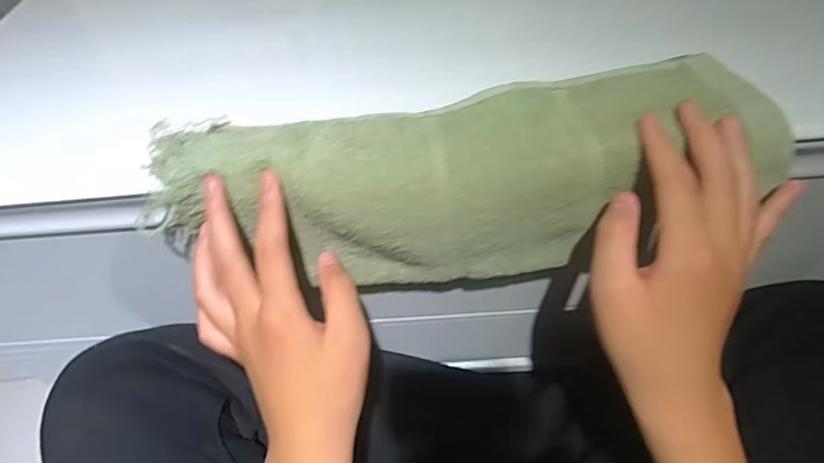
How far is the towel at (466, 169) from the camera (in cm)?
34.5
